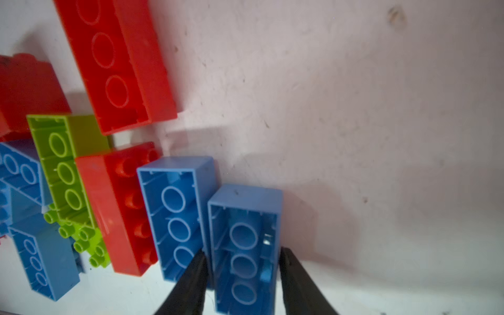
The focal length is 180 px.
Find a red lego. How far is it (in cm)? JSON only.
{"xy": [109, 29], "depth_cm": 7.3}
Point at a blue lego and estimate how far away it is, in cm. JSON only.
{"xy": [244, 208], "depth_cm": 7.6}
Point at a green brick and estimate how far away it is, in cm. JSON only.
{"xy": [67, 136], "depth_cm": 10.0}
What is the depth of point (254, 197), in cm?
8.4
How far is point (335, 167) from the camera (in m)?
0.082
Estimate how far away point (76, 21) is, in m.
0.076
